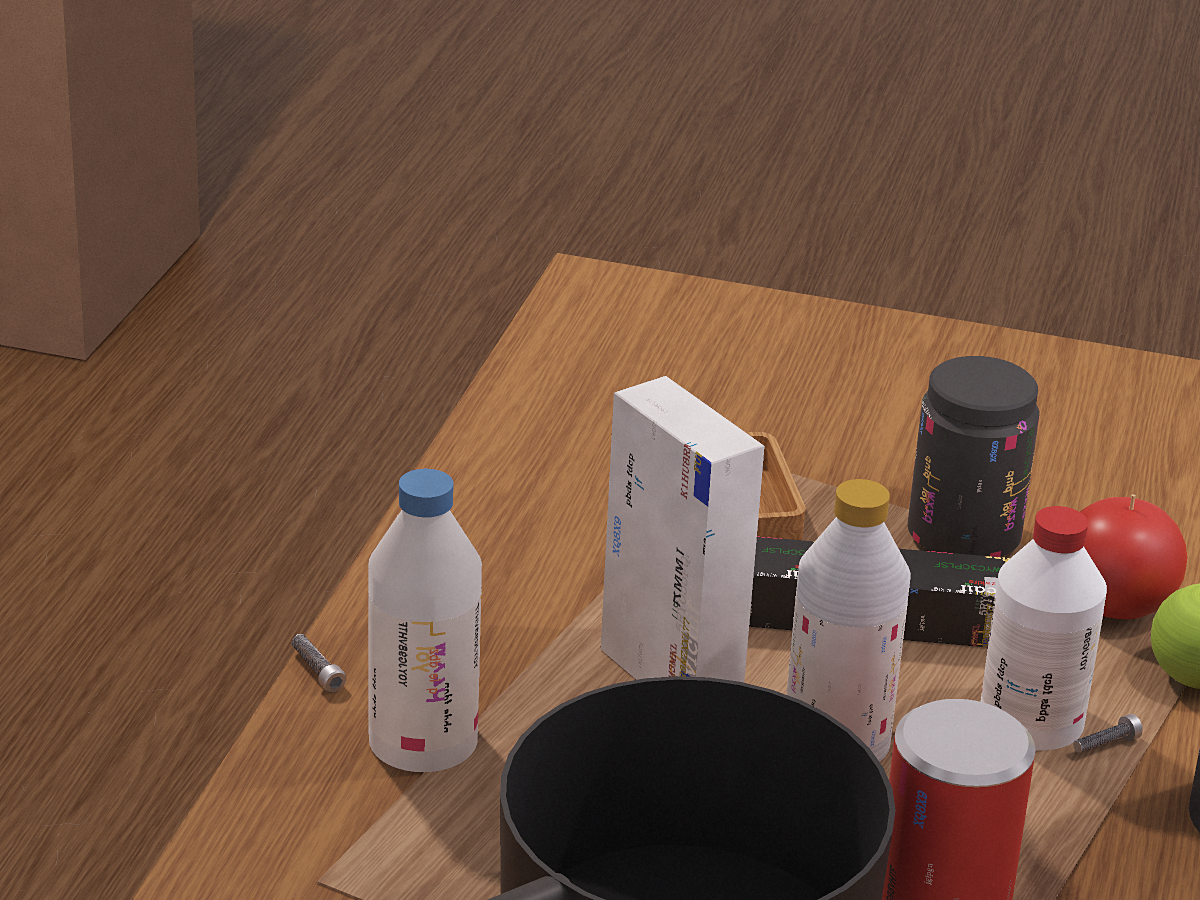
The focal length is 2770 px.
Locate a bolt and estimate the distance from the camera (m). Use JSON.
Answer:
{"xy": [320, 665], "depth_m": 1.657}

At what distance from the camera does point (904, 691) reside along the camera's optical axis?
1.676m

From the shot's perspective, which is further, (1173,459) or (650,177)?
(650,177)

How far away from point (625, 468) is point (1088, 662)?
29.2 centimetres

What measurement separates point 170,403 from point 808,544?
1.859 metres

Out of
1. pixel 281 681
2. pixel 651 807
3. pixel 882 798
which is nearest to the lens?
pixel 882 798

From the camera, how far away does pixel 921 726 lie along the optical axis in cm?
146.3

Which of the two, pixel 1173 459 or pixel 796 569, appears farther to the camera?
pixel 1173 459

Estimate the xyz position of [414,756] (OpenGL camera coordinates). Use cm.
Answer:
(-10.6, -17.5, -158.3)

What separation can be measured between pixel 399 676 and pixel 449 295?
2215 millimetres

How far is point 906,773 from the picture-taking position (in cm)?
144.7

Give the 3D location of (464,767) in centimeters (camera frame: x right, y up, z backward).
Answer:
(-7.8, -18.3, -159.5)

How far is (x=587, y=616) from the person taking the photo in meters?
1.730

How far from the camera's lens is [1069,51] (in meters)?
4.562

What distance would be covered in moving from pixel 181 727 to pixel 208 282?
996 mm

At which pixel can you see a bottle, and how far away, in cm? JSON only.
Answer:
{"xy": [424, 632], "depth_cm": 153.8}

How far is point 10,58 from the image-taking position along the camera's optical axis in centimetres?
335.0

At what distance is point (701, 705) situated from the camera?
4.888 feet

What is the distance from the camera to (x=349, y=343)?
3.619 meters
